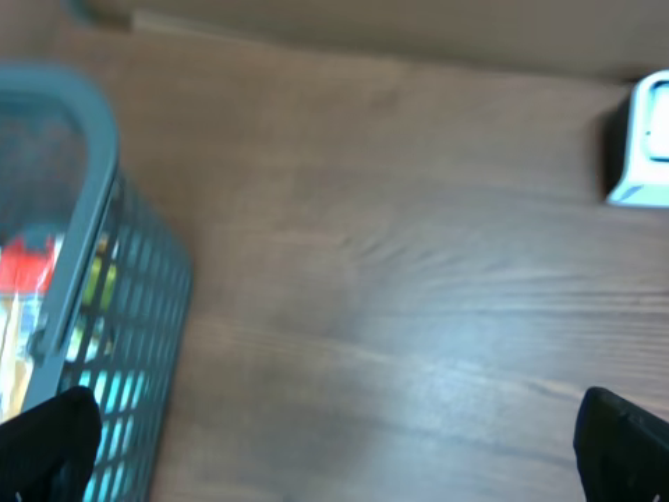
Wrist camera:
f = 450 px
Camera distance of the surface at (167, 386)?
approximately 0.478m
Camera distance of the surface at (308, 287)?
approximately 0.518m
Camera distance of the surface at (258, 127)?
approximately 0.577m
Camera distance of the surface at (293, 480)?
approximately 0.466m
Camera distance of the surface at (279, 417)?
approximately 0.484m
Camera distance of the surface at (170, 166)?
approximately 0.571m
